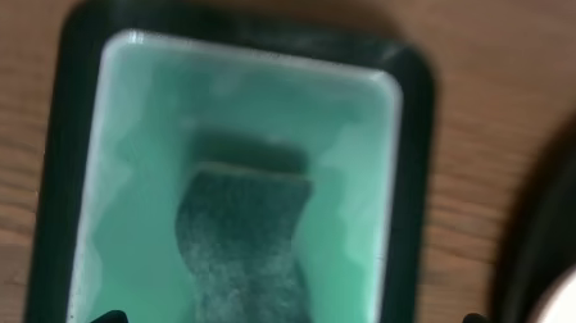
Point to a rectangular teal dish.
<413, 214>
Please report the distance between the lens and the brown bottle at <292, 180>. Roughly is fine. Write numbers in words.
Not in this picture
